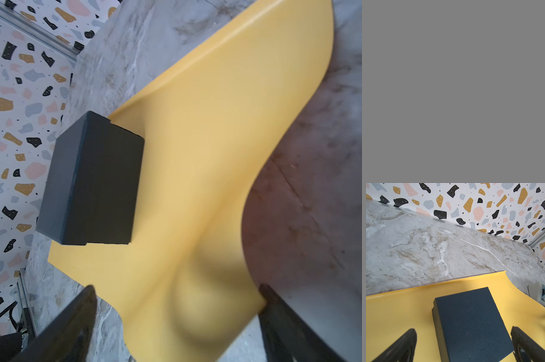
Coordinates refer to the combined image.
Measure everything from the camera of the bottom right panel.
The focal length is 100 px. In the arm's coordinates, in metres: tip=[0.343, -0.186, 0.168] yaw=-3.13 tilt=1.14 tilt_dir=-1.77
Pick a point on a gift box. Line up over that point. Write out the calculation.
Gift box: pixel (470, 322)
Spot straight below the gripper: (443, 340)
Error right in the image ≈ 0.044 m
Error up in the image ≈ 0.027 m
Image right, in the arm's axes = (cos(yaw), sin(yaw)) = (cos(-3.13), sin(-3.13)) = (-1.000, -0.012)
Image up, in the arm's axes = (-sin(yaw), cos(yaw)) = (0.012, -1.000)
Move = error right × image right + error up × image up = 0.044 × (-1.000, -0.012) + 0.027 × (0.012, -1.000) = (-0.044, -0.028) m
Target = tip + move = (0.343, -0.186) + (-0.044, -0.028) = (0.299, -0.214) m
Length of the move = √((-0.044)² + (-0.028)²) = 0.052 m
Lined up to begin with (within 0.02 m)? 0.052 ≥ 0.02, so no
